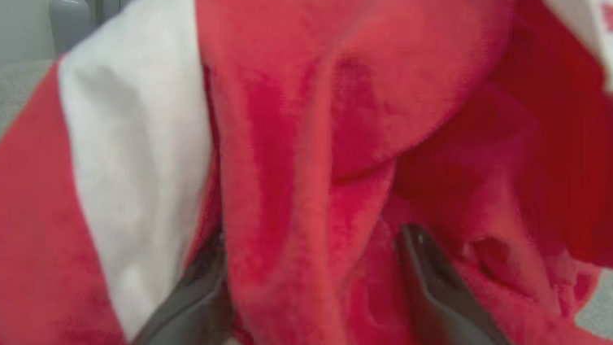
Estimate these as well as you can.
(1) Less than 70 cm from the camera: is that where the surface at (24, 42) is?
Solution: yes
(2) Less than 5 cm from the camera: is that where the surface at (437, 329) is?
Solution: no
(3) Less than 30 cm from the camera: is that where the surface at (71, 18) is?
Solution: no
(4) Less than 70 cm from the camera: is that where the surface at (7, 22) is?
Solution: yes
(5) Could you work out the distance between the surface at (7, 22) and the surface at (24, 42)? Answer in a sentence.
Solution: From the surface at (7, 22) to the surface at (24, 42) it is 2.6 cm.
